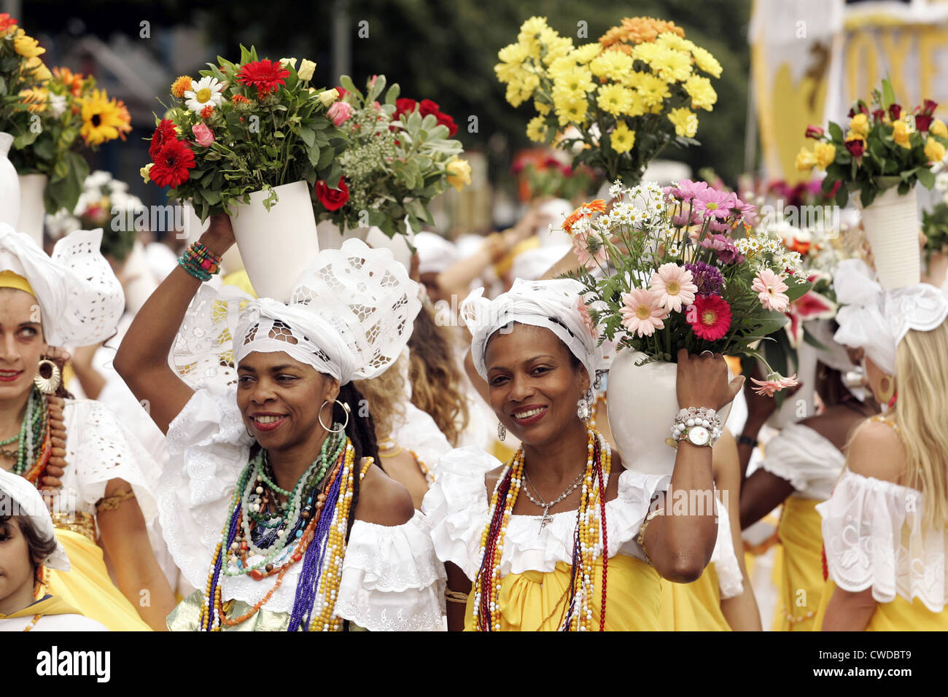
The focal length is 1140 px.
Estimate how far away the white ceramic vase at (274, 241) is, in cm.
350.8
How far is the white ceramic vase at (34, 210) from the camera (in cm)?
446.9
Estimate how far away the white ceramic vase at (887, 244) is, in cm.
435.2
